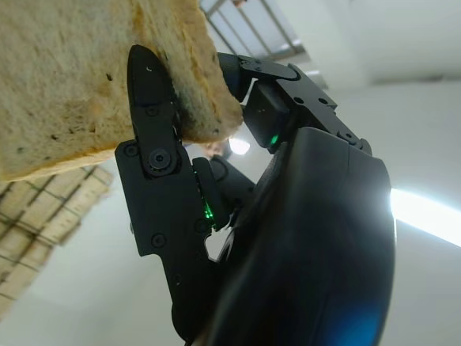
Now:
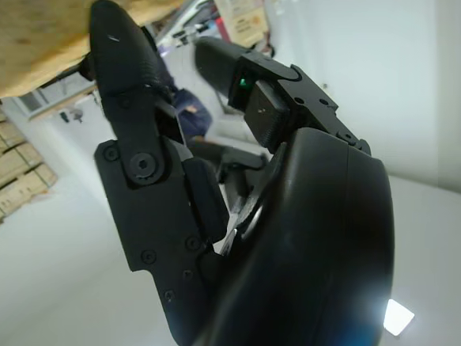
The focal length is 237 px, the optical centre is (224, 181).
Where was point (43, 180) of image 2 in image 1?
[101, 181]
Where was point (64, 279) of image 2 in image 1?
[143, 260]
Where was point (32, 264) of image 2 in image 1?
[115, 253]
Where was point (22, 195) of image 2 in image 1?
[89, 197]
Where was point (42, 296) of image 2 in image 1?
[130, 278]
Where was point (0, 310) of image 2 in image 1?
[100, 296]
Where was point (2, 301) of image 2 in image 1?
[100, 288]
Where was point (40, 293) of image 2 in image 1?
[128, 275]
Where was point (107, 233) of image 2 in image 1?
hidden
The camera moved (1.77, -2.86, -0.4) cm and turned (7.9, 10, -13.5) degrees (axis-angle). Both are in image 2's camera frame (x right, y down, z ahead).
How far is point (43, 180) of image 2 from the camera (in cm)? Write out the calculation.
In image 1: (101, 181)
Lens distortion: small
Without the rotation = (101, 181) rotated by (-7.9, -10, 13.5) degrees = (43, 178)
Disparity in y = 178 - 180 = -2 px, too small to triangulate
Estimated depth ≈ 307.4 cm
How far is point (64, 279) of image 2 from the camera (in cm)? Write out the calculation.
In image 1: (143, 260)
Lens distortion: small
Without the rotation = (143, 260) rotated by (-7.9, -10, 13.5) degrees = (64, 277)
Disparity in y = 277 - 279 = -2 px, too small to triangulate
Estimated depth ≈ 312.5 cm
